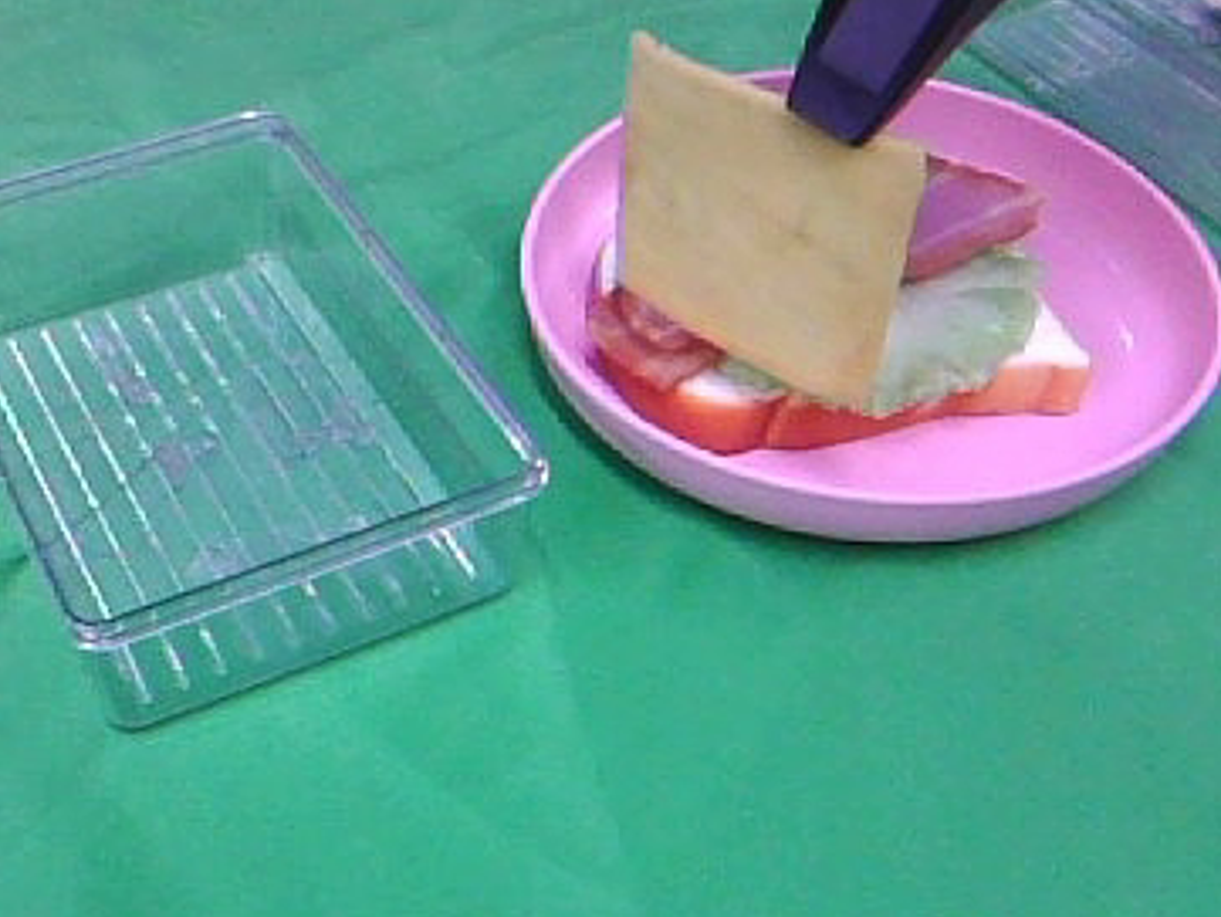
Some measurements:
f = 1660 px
Input: Hauling the bacon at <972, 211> over to the cheese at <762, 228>, which side of the bacon is the leading side, right or left?
Output: left
Input: Which way, left or right in the camera's view, would the bacon move if kicked on the side turned toward the cheese?
Output: right
Input: If the camera pans steadily, which direction, right or left, keeps the plate at <1131, 272> in view the longest?
Output: right
